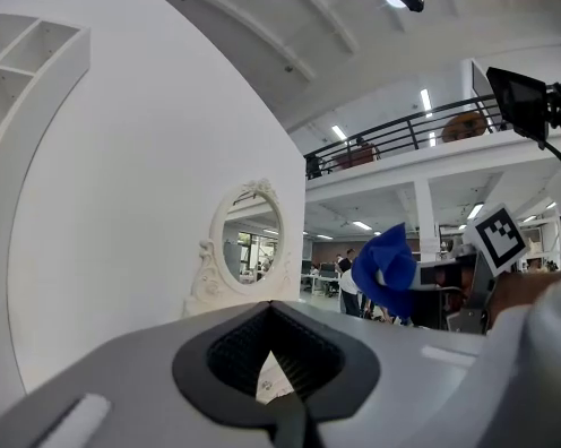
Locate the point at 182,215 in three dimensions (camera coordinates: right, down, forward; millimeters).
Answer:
(-467, -39, 744)

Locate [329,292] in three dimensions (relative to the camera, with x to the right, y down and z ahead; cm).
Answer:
(172.6, 238.7, 567.7)

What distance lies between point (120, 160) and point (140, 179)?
12.8 cm

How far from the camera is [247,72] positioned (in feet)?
11.898

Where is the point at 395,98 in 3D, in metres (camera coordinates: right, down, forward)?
(3.023, -3.200, 3.393)

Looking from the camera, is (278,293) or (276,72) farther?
(276,72)

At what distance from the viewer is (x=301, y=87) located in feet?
13.221

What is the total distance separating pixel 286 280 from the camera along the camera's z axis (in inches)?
45.50

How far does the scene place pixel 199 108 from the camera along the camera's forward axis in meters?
0.820

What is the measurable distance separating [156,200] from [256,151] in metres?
0.722

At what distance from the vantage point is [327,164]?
12.460 feet

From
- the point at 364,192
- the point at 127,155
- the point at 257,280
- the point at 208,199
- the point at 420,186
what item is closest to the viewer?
the point at 127,155

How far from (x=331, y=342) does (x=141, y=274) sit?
2.696ft

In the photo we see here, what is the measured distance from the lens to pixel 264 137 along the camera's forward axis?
118.2cm

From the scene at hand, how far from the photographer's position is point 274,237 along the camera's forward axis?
1206 millimetres

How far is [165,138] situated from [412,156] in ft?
10.212

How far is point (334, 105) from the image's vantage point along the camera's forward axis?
379.4cm

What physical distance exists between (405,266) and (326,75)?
5488 mm

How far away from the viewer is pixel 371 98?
139.23 inches

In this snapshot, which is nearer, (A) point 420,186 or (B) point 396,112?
(A) point 420,186

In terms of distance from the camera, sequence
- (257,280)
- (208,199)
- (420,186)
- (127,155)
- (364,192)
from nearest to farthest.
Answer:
(127,155), (208,199), (257,280), (420,186), (364,192)

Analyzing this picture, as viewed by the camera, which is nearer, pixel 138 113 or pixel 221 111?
pixel 138 113

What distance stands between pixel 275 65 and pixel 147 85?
4.428 meters
